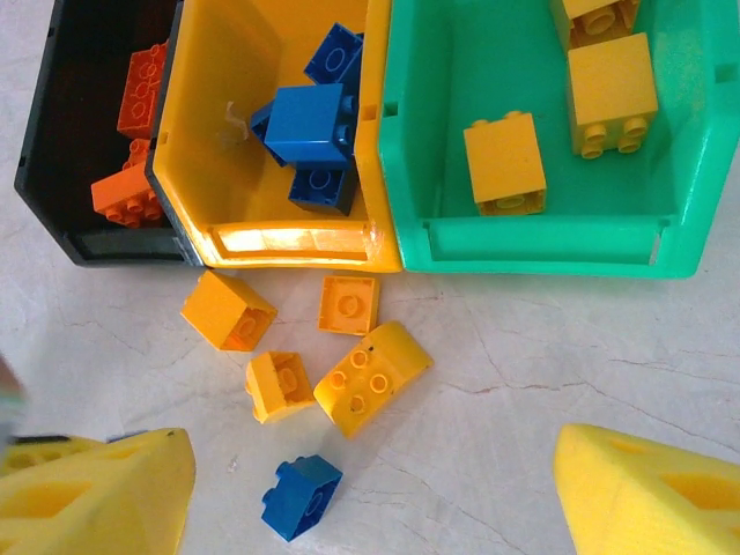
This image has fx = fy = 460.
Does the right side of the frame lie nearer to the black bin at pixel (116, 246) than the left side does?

no

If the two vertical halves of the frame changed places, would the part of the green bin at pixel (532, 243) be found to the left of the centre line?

yes

